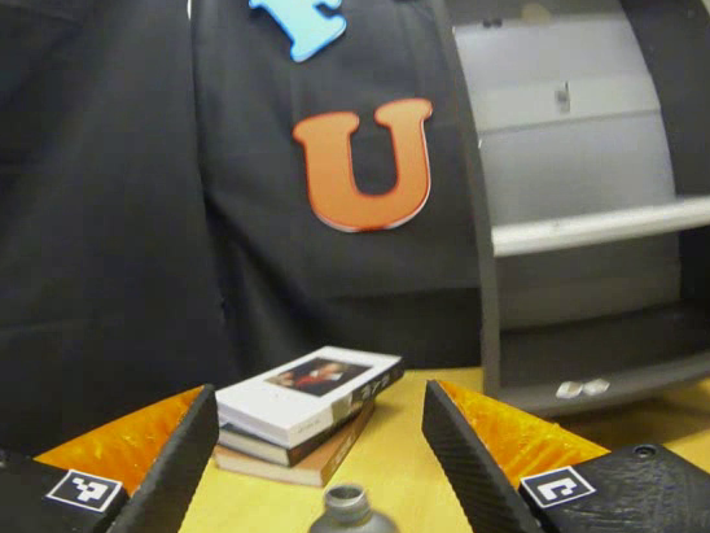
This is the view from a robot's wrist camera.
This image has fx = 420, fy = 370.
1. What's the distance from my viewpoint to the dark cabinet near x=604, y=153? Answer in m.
The z-distance from the camera to the dark cabinet near x=604, y=153 is 0.538 m.
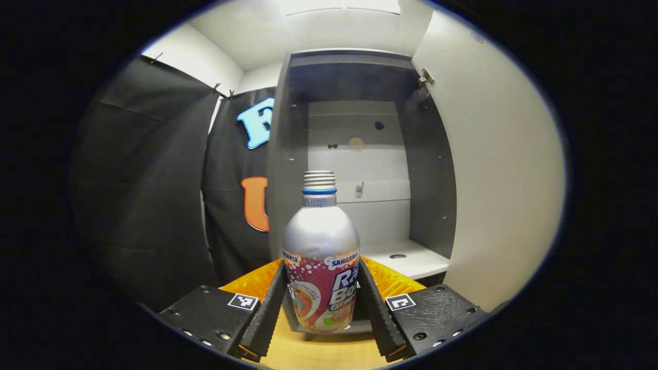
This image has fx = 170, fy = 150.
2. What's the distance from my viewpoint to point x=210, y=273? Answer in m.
The z-distance from the camera to point x=210, y=273 is 0.600 m.
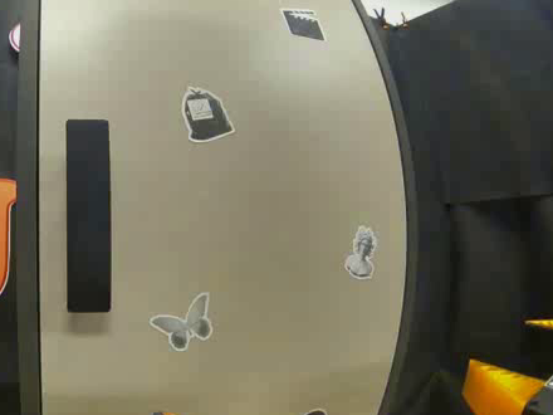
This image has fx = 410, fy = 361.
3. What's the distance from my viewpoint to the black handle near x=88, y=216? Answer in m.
The z-distance from the camera to the black handle near x=88, y=216 is 0.226 m.
